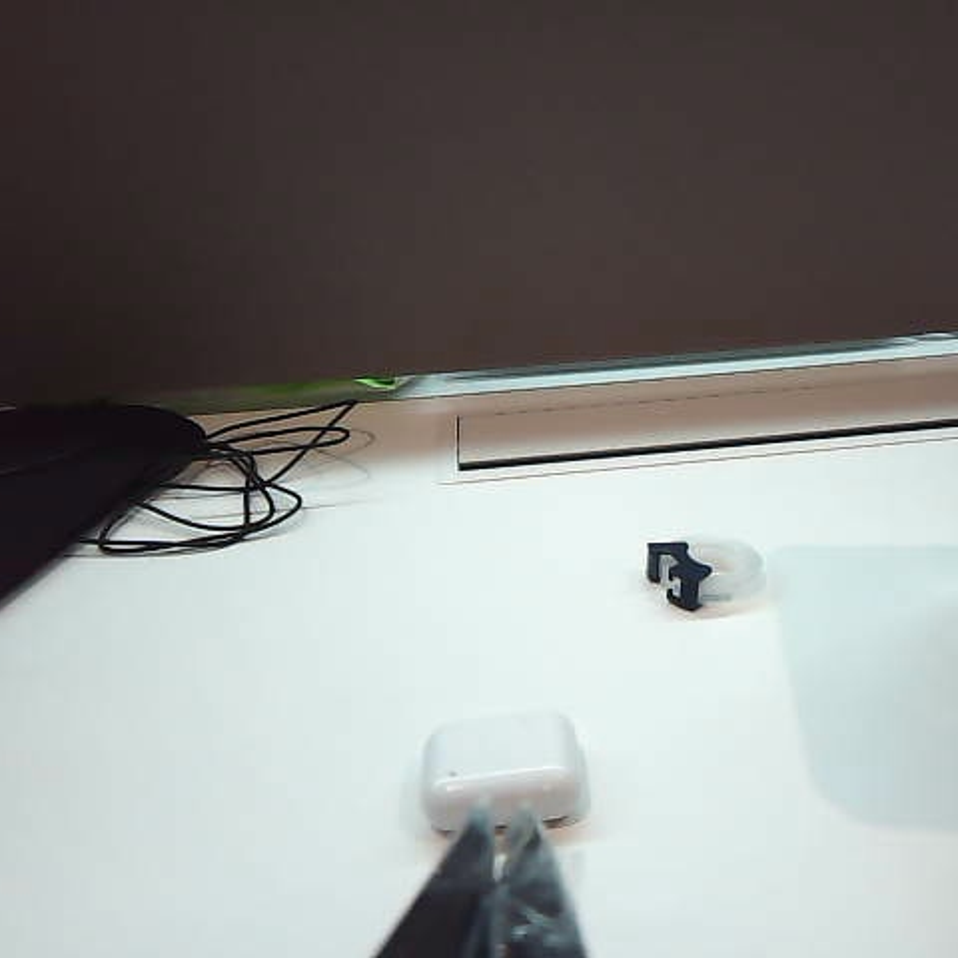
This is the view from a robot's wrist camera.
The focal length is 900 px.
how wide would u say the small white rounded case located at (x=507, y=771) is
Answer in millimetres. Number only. 38
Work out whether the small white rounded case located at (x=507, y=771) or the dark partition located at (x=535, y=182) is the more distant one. dark partition
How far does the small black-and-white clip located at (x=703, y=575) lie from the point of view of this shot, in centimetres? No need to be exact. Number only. 43
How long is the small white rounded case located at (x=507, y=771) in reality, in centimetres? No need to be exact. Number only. 6
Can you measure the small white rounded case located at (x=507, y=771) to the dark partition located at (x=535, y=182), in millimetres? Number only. 431
